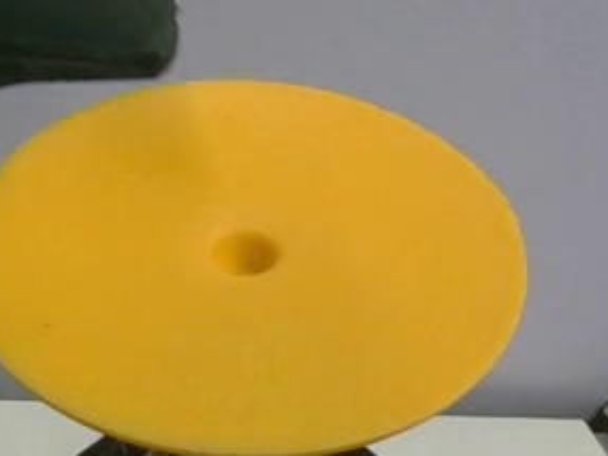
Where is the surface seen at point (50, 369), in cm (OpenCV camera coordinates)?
(-2.7, 1.5, 8.8)

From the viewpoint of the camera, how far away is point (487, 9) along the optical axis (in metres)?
0.573

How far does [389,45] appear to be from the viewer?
0.571 m

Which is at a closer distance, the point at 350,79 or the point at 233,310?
the point at 233,310

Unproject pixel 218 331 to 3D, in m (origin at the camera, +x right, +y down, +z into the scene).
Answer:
(-0.010, 0.012, 0.095)

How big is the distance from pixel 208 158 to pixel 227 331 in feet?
0.114

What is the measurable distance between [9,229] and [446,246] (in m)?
0.056

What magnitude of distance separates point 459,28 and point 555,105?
0.357ft

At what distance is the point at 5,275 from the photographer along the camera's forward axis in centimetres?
9.8

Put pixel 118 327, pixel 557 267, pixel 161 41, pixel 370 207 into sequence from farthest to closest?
pixel 557 267
pixel 161 41
pixel 370 207
pixel 118 327

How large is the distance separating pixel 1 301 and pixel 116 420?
0.022m

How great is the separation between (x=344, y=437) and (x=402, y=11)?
0.504 meters

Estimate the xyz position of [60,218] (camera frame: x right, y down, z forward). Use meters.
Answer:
(-0.032, -0.001, 0.108)

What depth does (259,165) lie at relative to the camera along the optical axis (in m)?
0.121

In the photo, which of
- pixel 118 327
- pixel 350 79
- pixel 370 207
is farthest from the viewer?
pixel 350 79

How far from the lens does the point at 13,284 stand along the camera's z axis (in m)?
0.097

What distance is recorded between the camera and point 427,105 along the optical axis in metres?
0.607

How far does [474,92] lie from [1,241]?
21.24 inches

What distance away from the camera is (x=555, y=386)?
845 mm

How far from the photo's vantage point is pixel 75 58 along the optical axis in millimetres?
146

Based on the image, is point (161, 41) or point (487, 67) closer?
point (161, 41)

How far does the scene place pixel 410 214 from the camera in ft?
0.373

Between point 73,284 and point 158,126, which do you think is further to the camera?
point 158,126
